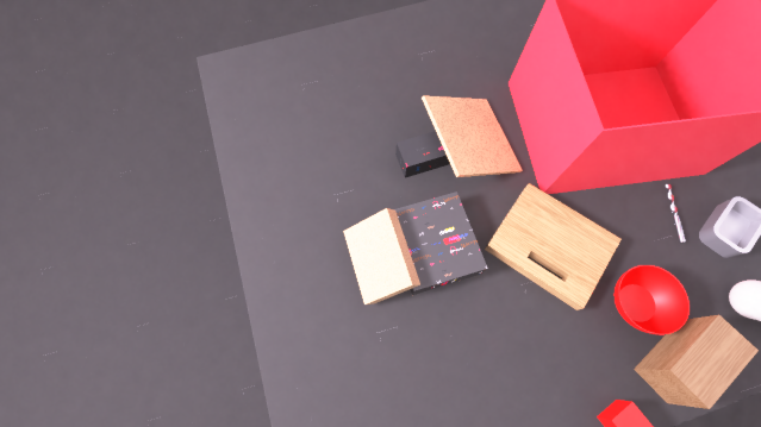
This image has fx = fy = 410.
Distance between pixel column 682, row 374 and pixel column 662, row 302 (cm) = 11 centimetres
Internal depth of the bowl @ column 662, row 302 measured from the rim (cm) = 4 centimetres
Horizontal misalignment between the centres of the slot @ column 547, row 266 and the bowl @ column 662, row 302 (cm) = 13 centimetres
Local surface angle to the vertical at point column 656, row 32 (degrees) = 0 degrees
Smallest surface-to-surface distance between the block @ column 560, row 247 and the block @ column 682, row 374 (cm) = 9 centimetres
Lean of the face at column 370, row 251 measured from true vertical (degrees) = 56 degrees
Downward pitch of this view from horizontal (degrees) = 70 degrees
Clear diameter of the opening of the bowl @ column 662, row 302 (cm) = 8 centimetres
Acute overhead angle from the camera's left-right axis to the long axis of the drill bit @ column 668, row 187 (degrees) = 89 degrees
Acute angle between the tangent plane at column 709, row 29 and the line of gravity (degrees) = 0 degrees
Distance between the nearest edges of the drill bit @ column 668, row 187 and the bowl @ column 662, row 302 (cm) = 8 centimetres
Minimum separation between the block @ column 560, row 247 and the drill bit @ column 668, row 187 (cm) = 9 centimetres
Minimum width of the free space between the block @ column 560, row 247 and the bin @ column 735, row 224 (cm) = 12 centimetres
